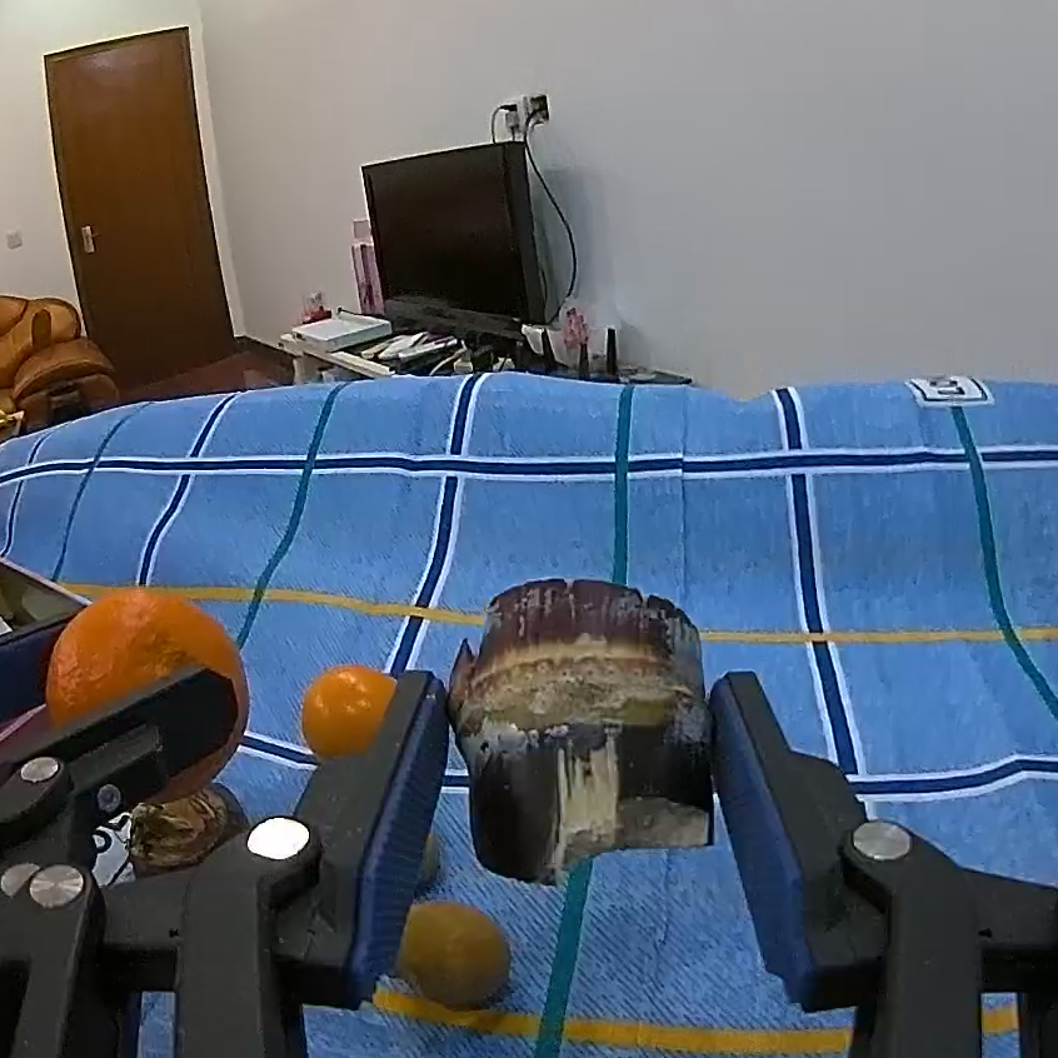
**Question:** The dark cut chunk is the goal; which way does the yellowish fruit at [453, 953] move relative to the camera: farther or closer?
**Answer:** closer

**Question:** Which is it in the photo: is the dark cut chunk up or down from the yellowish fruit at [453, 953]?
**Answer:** up

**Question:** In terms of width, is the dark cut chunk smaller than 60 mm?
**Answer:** yes

